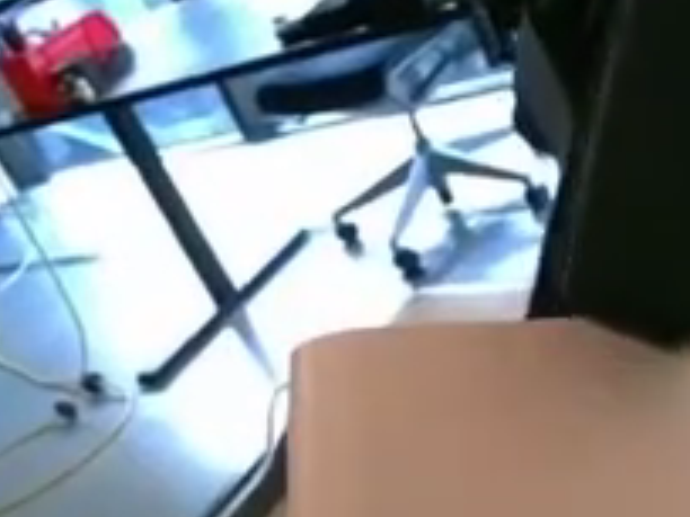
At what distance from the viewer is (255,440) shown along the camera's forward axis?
252.1 cm

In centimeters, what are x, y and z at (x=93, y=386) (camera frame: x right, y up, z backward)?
(-71.9, -37.5, -318.0)

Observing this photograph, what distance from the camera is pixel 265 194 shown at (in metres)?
3.899

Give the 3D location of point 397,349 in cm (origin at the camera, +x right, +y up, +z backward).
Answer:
(0.5, -0.8, -9.2)

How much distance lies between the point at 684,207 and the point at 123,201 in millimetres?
4515

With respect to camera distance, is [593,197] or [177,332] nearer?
[593,197]

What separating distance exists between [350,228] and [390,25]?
142.7 centimetres

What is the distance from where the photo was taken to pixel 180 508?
2.408m

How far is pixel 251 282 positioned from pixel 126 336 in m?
0.430

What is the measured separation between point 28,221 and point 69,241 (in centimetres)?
55.3

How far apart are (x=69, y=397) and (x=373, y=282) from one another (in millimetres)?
951

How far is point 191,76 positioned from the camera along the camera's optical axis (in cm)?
226.1

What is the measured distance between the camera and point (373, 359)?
0.092 metres

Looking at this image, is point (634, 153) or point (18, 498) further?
point (18, 498)

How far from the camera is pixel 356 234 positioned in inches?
129.47

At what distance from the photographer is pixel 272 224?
11.881ft

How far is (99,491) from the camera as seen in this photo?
2632 mm

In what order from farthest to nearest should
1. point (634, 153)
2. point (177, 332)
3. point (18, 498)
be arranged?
1. point (177, 332)
2. point (18, 498)
3. point (634, 153)

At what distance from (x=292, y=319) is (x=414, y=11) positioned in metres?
1.269

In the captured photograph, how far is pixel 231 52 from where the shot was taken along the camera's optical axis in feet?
7.412

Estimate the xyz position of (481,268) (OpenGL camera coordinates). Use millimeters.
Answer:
(349, -30, -2773)

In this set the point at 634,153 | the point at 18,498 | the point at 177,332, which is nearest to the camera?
the point at 634,153

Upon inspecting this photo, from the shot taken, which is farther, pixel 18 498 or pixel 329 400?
pixel 18 498
